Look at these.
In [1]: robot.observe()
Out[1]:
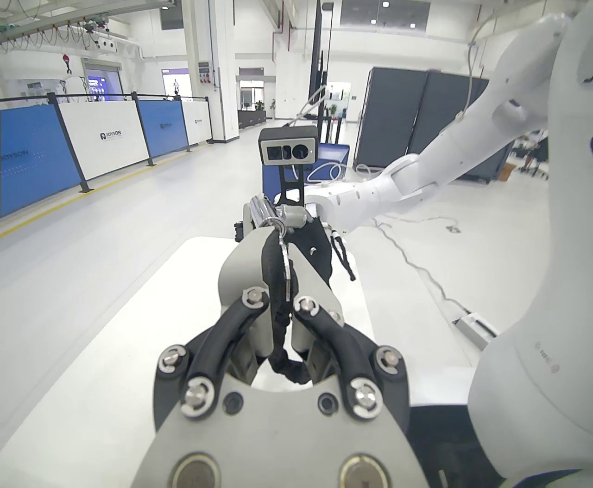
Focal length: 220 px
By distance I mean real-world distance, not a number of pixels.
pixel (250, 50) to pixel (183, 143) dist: 363 cm
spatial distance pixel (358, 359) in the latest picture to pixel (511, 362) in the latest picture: 38 cm
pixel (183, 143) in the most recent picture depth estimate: 448 cm
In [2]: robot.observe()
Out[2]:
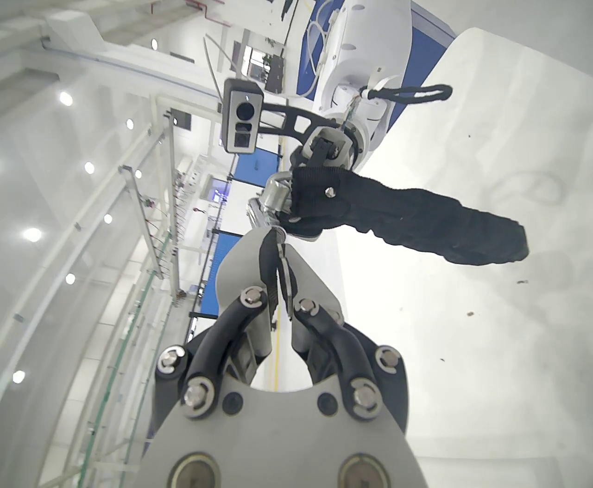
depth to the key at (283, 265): 12 cm
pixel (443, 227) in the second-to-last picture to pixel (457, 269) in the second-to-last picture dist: 76 cm
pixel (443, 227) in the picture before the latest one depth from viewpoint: 227 cm
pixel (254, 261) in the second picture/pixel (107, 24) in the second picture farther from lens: pixel (107, 24) in the second picture
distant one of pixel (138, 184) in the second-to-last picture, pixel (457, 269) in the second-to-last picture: pixel (138, 184) in the second-to-last picture
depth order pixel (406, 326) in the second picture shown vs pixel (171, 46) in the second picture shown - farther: pixel (171, 46) in the second picture shown
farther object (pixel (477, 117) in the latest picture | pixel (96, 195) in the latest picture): pixel (96, 195) in the latest picture
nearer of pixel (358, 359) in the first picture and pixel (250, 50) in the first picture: pixel (358, 359) in the first picture
